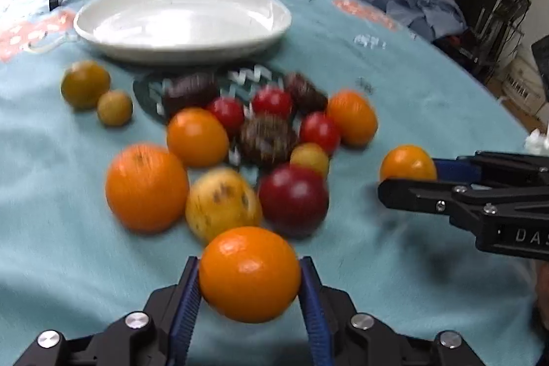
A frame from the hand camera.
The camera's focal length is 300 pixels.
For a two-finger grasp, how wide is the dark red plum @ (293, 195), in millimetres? 36 millimetres
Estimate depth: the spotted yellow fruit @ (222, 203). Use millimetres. 140 millimetres
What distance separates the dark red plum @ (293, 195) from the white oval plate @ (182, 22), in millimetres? 296 millimetres
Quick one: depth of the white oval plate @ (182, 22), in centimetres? 33.3 centimetres
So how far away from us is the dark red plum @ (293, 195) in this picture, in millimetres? 151 millimetres
